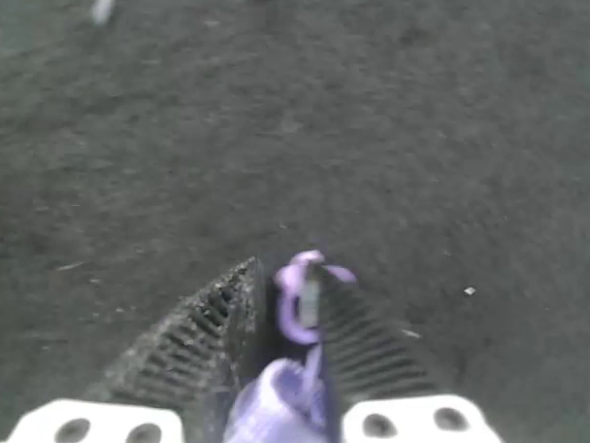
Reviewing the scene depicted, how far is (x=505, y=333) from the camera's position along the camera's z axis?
0.165 metres

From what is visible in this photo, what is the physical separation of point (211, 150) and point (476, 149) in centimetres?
9.2

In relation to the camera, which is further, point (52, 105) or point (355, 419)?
point (52, 105)

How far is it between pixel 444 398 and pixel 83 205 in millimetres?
114

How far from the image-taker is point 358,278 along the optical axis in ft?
0.505

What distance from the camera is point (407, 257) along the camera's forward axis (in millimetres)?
156

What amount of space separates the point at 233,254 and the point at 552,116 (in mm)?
124

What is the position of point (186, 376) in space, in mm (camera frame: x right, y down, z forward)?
(-22, 31, 89)

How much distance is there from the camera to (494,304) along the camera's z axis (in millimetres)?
163

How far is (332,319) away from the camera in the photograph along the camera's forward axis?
107 mm

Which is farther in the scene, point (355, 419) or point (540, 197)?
point (540, 197)

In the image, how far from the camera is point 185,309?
107mm

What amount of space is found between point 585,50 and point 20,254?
7.99 inches

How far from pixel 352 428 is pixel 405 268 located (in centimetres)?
8.8

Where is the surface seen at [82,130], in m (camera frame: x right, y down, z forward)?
(-0.065, -0.028, 0.135)

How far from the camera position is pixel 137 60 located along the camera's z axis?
0.135m

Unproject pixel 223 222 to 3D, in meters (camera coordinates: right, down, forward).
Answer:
(-0.023, 0.000, 0.144)

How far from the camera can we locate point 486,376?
165 mm

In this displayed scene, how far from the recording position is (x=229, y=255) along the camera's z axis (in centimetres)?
14.5

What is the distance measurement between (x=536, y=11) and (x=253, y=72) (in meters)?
0.101

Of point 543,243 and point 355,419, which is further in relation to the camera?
point 543,243
